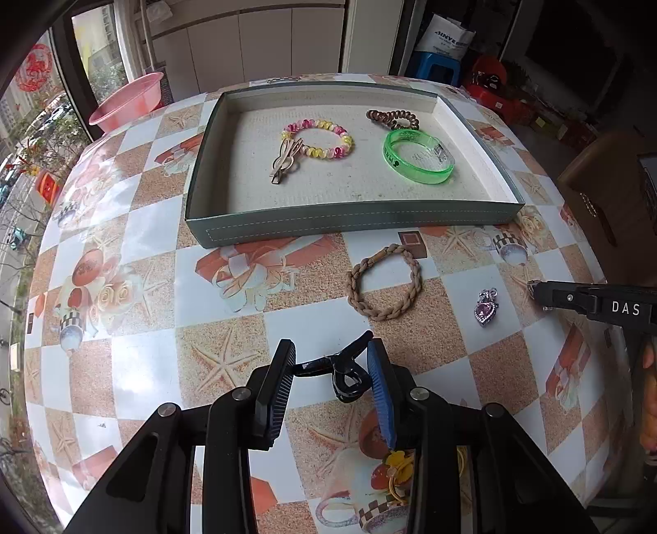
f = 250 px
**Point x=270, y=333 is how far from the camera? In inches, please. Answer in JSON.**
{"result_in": 6.1}

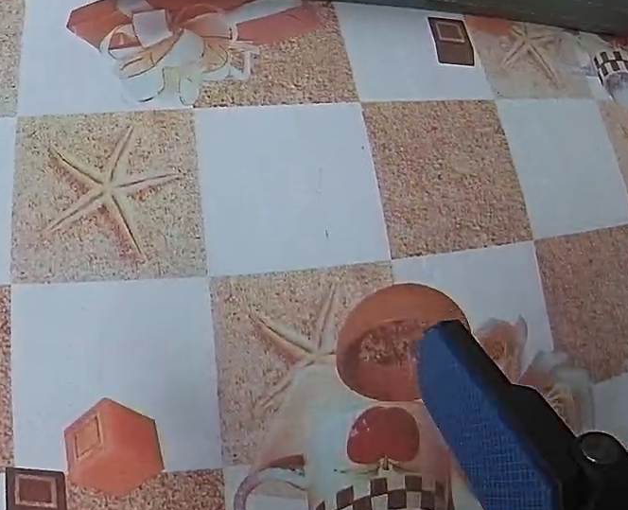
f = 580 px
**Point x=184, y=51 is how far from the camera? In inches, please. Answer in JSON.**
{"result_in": 8.4}

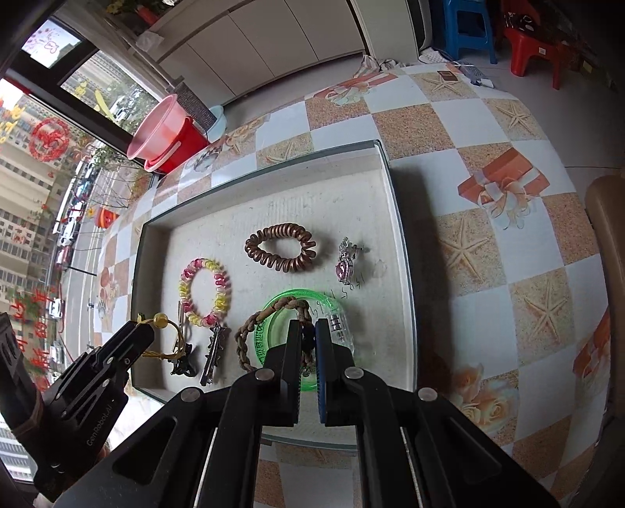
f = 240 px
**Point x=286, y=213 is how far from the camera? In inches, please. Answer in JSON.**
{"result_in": 8.2}

